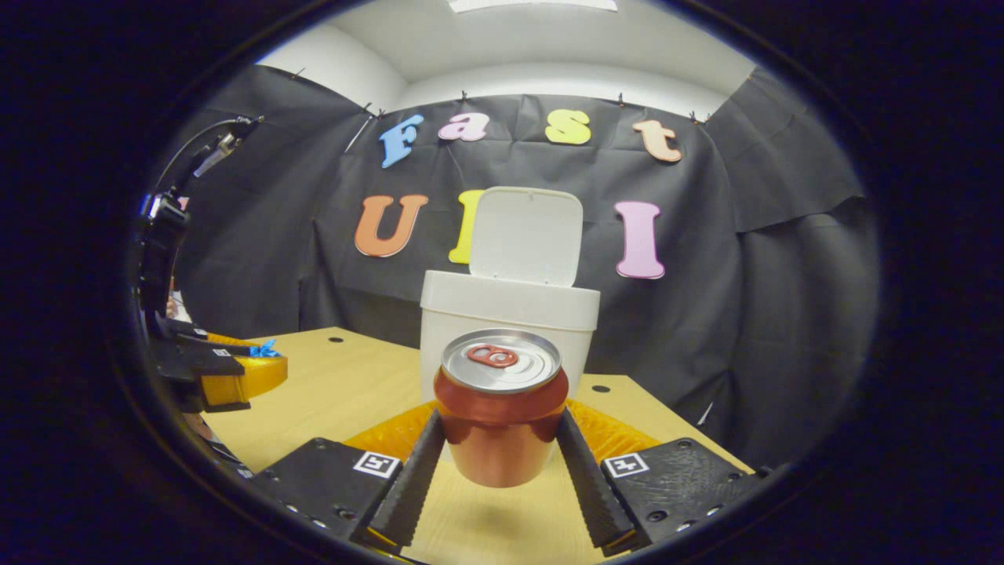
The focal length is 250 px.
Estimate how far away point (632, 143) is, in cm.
76.1
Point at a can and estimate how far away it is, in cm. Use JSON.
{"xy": [500, 385], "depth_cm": 9.5}
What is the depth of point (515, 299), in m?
0.25
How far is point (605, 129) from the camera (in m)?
0.80
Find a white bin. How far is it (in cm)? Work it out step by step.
Position in the image: (518, 295)
Edges: (422, 294), (599, 294)
Size in pixels = 599 - 422 = 177 px
True size ~ 19.3 cm
Depth = focal length * true size / size in pixels = 250 * 19.3 / 177 = 27.3 cm
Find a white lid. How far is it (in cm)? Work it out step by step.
Position in the image: (528, 220)
Edges: (473, 228), (580, 241)
Size in pixels = sqrt((580 - 473)**2 + (241 - 228)**2) = 108 px
True size ~ 19.7 cm
Depth = focal length * true size / size in pixels = 250 * 19.7 / 108 = 45.6 cm
